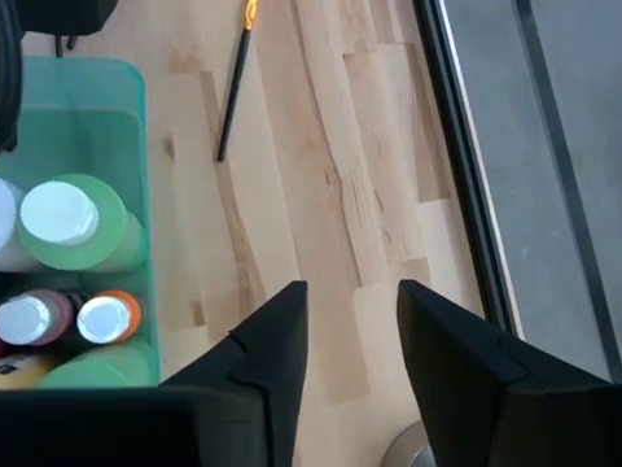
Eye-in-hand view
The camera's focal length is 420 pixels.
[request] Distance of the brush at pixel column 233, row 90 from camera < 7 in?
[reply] No.
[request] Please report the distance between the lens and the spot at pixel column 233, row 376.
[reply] Around 2.4 in.
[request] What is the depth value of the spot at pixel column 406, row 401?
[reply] Around 15.6 in.
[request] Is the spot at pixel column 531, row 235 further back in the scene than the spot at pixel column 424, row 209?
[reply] Yes.
